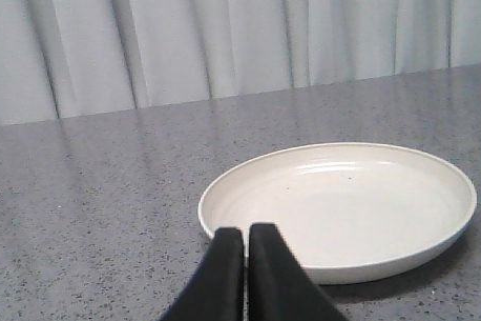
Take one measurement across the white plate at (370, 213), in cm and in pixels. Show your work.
Real size ≈ 18.6 cm
Opposite edges: (199, 213), (472, 213)
Size in the image = 472 - 199 = 273 px
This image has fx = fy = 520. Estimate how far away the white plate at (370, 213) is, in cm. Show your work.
Distance from the camera = focal length × real size / size in the image = 520 × 18.6 / 273 = 35.4 cm
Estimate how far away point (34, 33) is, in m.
0.79
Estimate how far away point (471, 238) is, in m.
0.35
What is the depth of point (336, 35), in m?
0.78
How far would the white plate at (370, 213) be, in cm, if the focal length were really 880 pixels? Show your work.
Distance from the camera = focal length × real size / size in the image = 880 × 18.6 / 273 = 60.0 cm
